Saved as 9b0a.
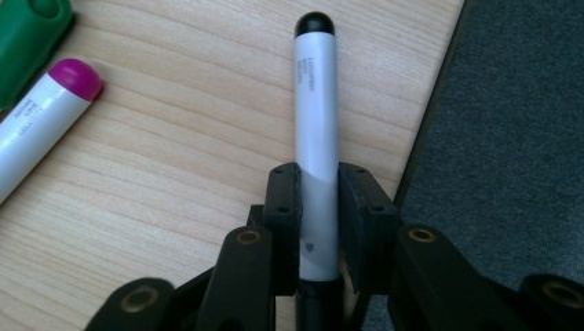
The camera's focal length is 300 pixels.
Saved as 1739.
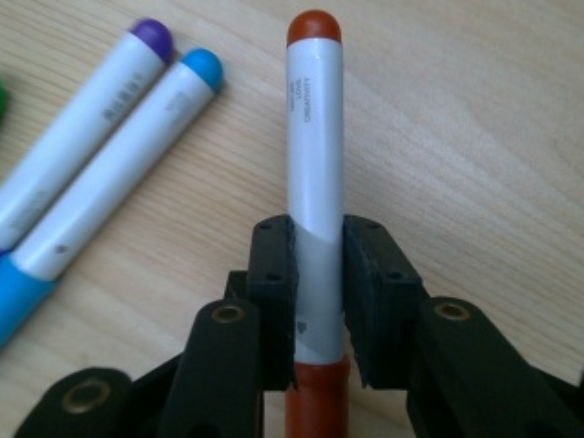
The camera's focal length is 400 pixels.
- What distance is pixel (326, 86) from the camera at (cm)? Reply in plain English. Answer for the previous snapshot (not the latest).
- Pixel (326, 86) appears at a camera distance of 8.5 centimeters.
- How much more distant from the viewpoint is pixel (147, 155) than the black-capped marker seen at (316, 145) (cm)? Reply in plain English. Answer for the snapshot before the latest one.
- The additional distance from the camera to pixel (147, 155), beyond the black-capped marker seen at (316, 145), is 2.8 centimeters.
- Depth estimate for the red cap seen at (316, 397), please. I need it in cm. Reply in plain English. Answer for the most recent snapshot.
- From where the picture was taken, the red cap seen at (316, 397) is about 8.8 centimeters away.
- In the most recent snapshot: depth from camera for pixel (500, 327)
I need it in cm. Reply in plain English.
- The distance from the camera to pixel (500, 327) is 12.6 centimeters.
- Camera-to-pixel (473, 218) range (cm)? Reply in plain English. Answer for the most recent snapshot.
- From the lens, pixel (473, 218) is about 13.0 centimeters away.
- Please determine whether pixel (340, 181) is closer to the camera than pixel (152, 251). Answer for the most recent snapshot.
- Yes
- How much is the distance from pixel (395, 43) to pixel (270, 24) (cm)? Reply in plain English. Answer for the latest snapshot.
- The 3D distance between pixel (395, 43) and pixel (270, 24) comes to 4.4 centimeters.
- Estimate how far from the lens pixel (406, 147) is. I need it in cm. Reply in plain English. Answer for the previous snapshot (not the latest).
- Seen from the camera, pixel (406, 147) lies at a depth of 11.1 centimeters.
